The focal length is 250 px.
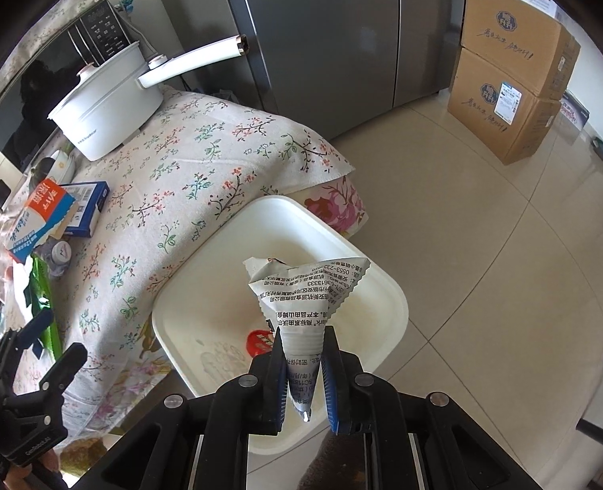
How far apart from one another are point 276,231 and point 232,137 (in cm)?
13.7

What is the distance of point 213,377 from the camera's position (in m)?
0.24

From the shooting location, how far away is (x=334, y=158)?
0.30 m

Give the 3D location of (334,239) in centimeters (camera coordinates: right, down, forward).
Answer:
(3.4, -0.6, 25.2)

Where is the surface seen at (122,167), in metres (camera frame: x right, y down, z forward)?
(-0.303, -0.141, 0.323)

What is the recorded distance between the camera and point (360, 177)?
613mm

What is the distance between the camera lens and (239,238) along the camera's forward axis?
0.29 metres

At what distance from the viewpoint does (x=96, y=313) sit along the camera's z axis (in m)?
0.20

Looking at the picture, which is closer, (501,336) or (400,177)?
(501,336)

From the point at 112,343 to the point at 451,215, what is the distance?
27.76 inches

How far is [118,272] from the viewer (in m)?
0.22

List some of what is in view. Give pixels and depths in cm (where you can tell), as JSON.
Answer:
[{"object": "grey fridge", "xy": [324, 51]}, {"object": "white printed wrapper", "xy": [304, 298], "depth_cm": 9.7}, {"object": "bin", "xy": [384, 278], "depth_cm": 22.4}]

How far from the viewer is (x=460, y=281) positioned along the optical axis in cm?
45.9

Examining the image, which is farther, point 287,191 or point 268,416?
point 287,191

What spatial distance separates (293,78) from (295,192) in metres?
0.30

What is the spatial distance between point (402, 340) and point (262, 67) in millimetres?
600

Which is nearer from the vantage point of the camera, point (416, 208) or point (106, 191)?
point (106, 191)

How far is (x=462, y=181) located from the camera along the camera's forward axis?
0.58 metres
